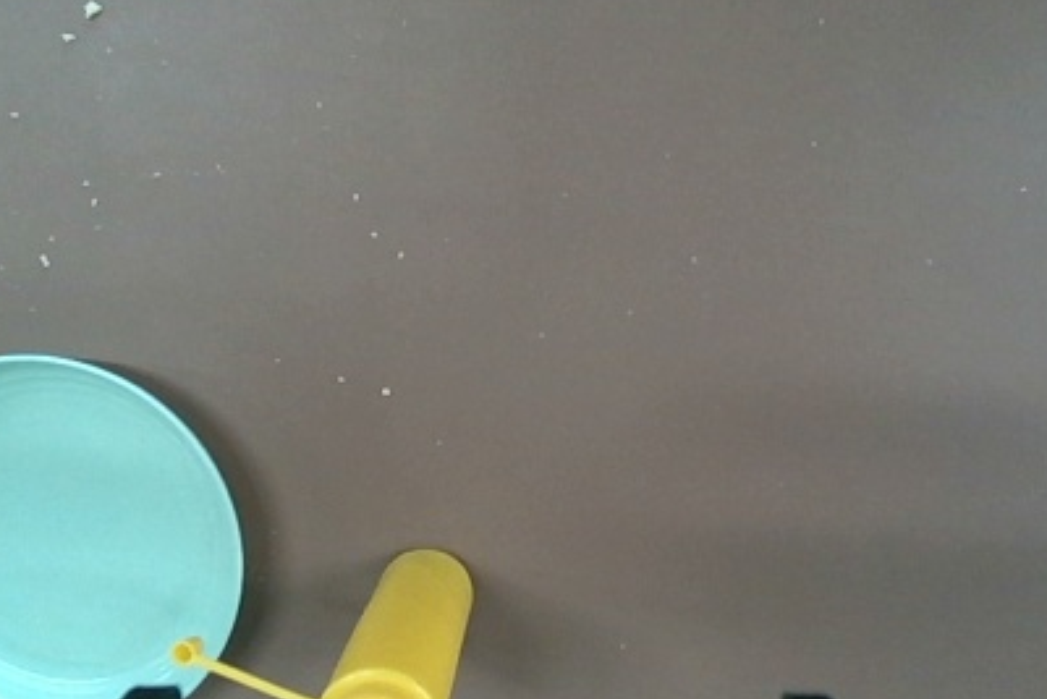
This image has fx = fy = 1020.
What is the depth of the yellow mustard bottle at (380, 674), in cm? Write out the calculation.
Real size ≈ 4.4 cm
Opposite edges: (339, 664), (449, 691)
Size in the image = sqrt((449 - 339)^2 + (691 - 664)^2) = 113 px
Depth = focal length * real size / size in the image = 1020 * 4.4 / 113 = 39.7 cm
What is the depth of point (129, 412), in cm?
49.8
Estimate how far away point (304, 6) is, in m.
0.475
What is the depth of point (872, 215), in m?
0.484
